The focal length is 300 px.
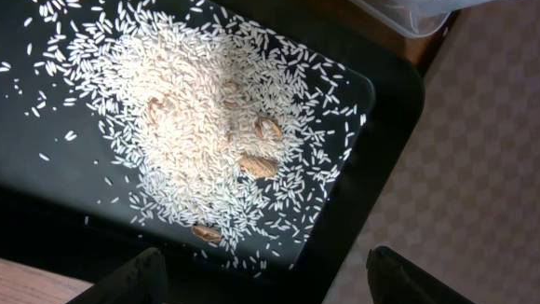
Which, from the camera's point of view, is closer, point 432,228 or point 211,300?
point 211,300

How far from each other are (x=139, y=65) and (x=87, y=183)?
0.084 metres

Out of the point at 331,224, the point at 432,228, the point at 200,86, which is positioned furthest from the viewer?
the point at 432,228

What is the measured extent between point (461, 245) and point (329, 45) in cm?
19.3

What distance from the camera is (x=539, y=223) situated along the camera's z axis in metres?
0.250

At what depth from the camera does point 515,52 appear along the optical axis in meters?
0.214

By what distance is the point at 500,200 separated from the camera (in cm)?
24.0

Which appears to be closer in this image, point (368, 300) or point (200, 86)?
point (200, 86)

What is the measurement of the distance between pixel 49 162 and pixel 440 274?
0.302 m

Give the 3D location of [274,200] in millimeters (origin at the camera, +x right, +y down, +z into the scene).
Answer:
(3, 35, 215)

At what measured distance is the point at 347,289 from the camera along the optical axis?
0.785ft

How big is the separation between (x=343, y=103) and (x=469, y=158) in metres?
0.109

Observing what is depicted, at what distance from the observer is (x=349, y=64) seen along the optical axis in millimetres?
199

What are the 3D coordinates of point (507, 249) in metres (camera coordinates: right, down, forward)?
(0.198, 0.081, 0.251)

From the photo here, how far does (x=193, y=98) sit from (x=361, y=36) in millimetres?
103

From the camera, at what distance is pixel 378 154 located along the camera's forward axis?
19.9cm

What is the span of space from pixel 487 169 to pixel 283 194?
0.520 feet

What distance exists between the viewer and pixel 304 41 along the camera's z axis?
0.627 ft

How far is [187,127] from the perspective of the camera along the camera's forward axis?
190 millimetres

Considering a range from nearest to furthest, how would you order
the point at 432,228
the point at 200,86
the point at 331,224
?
the point at 200,86 → the point at 331,224 → the point at 432,228

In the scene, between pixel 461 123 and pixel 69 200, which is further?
pixel 461 123

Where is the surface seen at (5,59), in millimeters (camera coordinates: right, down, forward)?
(-154, -54, 171)

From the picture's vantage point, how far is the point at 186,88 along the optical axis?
0.185 meters
